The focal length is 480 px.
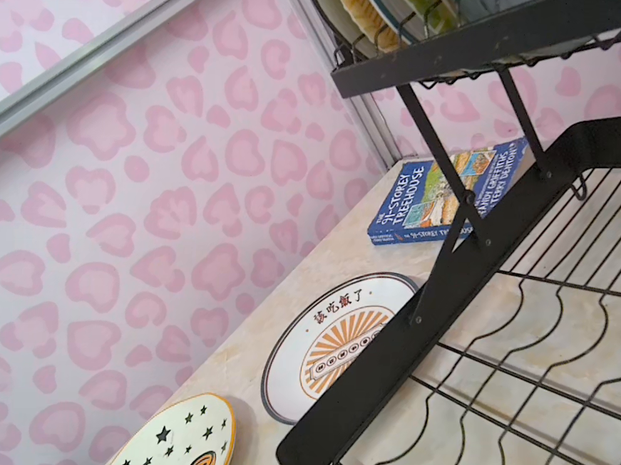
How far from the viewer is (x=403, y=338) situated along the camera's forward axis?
395 mm

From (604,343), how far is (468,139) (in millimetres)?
486

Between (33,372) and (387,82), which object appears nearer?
(387,82)

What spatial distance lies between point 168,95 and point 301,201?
26.9 centimetres

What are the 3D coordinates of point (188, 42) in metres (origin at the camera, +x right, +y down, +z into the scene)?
(-0.182, -0.266, 0.754)

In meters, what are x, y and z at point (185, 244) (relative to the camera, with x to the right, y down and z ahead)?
(-0.197, 0.021, 0.767)

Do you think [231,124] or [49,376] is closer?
[49,376]

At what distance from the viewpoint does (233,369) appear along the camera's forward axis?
632 millimetres

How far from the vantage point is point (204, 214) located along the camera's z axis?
781 mm

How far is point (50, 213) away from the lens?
67.8cm

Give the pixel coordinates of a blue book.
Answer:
[441, 193]

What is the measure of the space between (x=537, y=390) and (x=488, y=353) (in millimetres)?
53

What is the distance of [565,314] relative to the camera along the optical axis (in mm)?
367

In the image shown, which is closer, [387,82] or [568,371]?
[387,82]

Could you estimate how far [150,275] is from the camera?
2.442 ft

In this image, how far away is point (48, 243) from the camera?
67.8 cm

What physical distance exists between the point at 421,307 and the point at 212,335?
482mm

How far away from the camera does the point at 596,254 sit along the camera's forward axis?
0.397 meters
